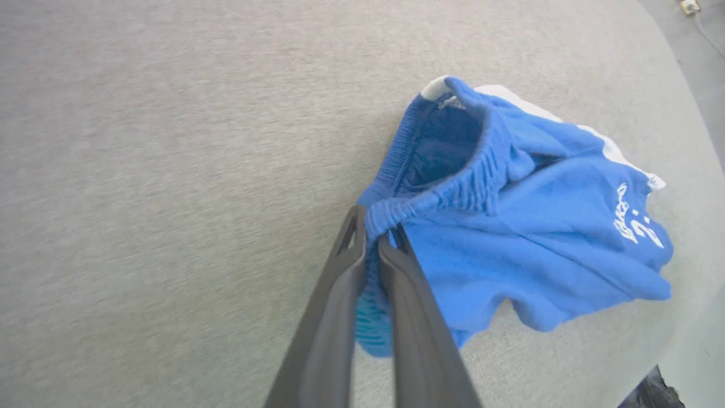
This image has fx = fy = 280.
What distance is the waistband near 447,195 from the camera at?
I'd say 11.2 cm.

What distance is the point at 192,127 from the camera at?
I'd say 16.9 cm.

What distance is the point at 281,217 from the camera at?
I'd say 17.3 cm.

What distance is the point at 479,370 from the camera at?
I'd say 20.0 cm.

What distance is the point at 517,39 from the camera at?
I'd say 28.7 cm.

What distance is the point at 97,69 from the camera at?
I'd say 16.0 cm.

